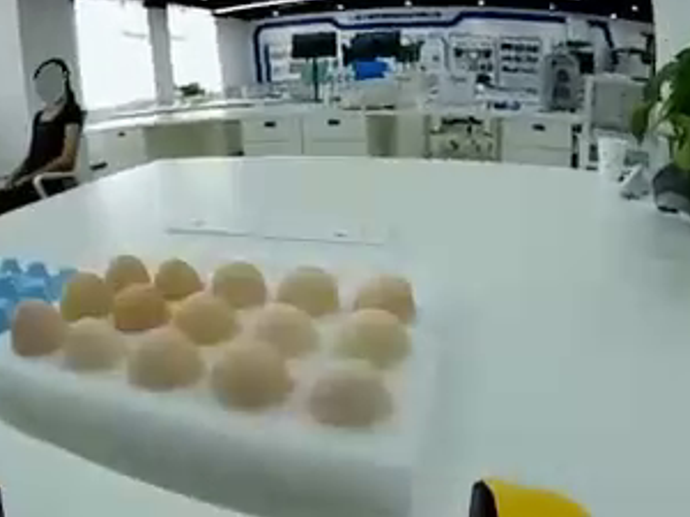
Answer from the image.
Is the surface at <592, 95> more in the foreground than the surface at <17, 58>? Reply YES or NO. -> YES
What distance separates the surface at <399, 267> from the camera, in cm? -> around 49.5 centimetres
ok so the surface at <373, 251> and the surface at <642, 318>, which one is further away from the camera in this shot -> the surface at <373, 251>
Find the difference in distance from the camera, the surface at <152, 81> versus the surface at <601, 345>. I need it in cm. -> around 487.8 centimetres
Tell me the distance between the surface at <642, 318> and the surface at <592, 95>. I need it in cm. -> around 271.0 centimetres
